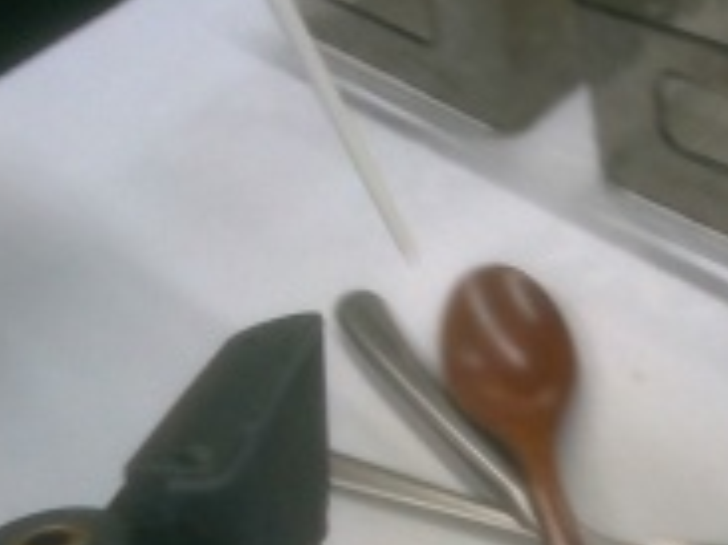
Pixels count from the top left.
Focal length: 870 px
**Question:** Give me the range from the camera to point 463,181. (Unit: centimetres)
**Answer:** 34.1

**Question:** Give me the range from the camera to point 694,415. (Unit: centimetres)
**Answer:** 24.2

**Question:** Give me the range from the camera to point 9,208. (Unit: centimetres)
**Answer:** 41.6

**Question:** Give me the range from the camera to point 29,459. (Unit: centimetres)
**Answer:** 31.2

**Question:** Give me the range from the camera to point 5,419. (Unit: centimetres)
**Answer:** 32.9

**Question:** Give me the range from the camera to point 157,487. (Unit: centimetres)
**Answer:** 6.9

